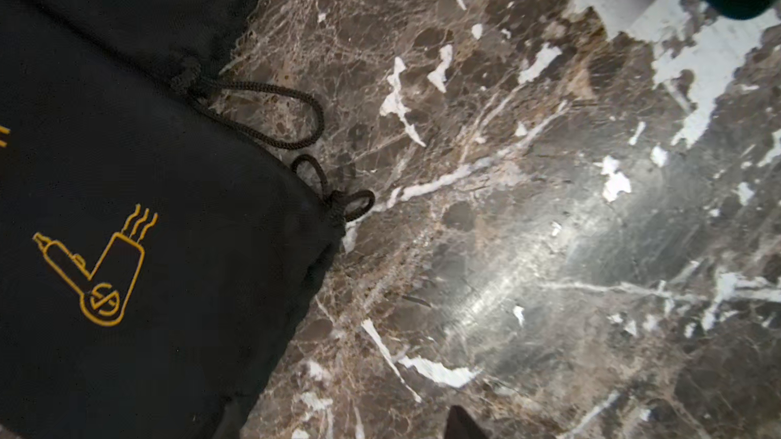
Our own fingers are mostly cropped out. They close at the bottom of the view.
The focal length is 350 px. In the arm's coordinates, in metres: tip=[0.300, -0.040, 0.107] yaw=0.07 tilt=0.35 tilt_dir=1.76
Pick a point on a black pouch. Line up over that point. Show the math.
Black pouch: at (93, 253)
Spot straight below the gripper: (346, 298)
Offset right in the picture: about -0.139 m
Offset up in the picture: about 0.024 m
Picture right, in the arm's axes = (cos(yaw), sin(yaw)) = (cos(0.07), sin(0.07)) = (0.998, 0.070)
Picture up, in the arm's axes = (-sin(yaw), cos(yaw)) = (-0.070, 0.998)
Move = offset right * picture right + offset up * picture up = -0.139 * (0.998, 0.070) + 0.024 * (-0.070, 0.998) = (-0.140, 0.014) m
Goal = tip + move = (0.300, -0.040) + (-0.140, 0.014) = (0.160, -0.026) m
Distance to move = sqrt((-0.140)^2 + 0.014^2) = 0.141 m
Lined up before moving (within 0.02 m)? 0.141 >= 0.02, so no
